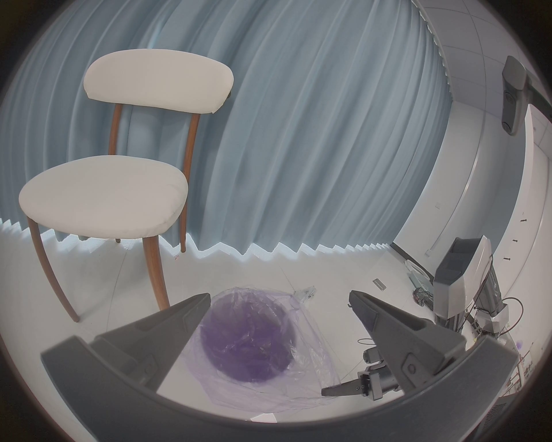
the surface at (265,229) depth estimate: 83.6 cm
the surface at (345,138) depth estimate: 68.3 cm
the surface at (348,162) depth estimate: 82.6 cm
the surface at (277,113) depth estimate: 50.7 cm
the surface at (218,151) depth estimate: 48.3 cm
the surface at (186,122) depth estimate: 39.9 cm
